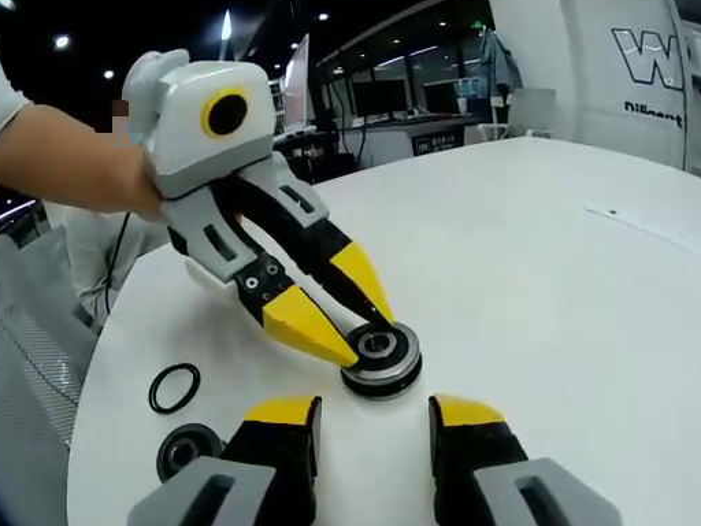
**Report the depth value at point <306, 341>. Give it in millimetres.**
Approx. 124 mm.

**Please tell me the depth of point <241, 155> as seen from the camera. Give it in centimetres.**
Approx. 15.1 cm.

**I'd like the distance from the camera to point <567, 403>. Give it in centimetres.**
Approx. 9.5 cm.

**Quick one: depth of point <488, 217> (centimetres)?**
Approx. 28.7 cm.

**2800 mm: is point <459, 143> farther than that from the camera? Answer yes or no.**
No.

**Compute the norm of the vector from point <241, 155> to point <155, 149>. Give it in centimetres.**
Approx. 5.2 cm.

